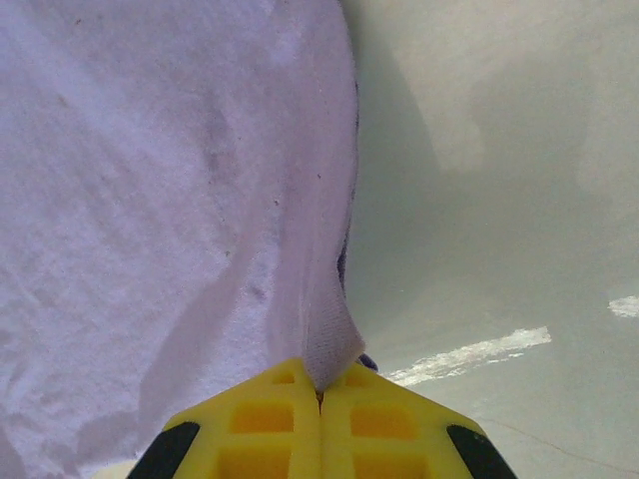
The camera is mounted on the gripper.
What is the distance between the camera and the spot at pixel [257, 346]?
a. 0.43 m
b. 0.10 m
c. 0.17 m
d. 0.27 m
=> c. 0.17 m
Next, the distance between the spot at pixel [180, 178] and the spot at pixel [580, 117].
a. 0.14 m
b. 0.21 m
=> a. 0.14 m
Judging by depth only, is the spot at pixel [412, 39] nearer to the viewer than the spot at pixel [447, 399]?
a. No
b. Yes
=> b. Yes
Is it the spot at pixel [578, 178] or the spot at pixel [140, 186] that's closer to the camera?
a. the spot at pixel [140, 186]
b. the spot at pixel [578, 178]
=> b. the spot at pixel [578, 178]
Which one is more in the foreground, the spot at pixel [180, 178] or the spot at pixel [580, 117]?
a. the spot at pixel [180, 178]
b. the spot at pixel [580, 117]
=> b. the spot at pixel [580, 117]
